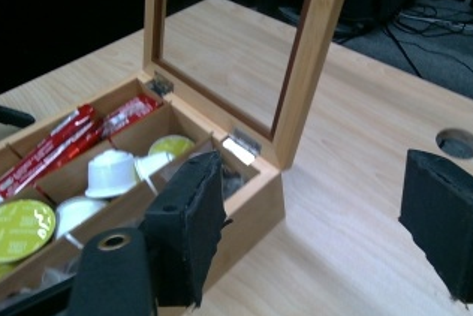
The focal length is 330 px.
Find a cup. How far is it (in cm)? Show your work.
Location: (113, 178)
Opposite edges: (89, 173), (135, 173)
Size in pixels = 135 - 89 = 46 px
Actual size: about 3.9 cm
Distance from the camera = focal length * actual size / size in pixels = 330 * 3.9 / 46 = 28.0 cm
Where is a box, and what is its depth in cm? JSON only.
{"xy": [205, 54], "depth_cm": 32.2}
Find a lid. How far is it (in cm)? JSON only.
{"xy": [247, 60], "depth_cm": 29.3}
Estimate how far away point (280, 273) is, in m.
0.29
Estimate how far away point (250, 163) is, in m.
0.28
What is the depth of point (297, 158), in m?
0.38
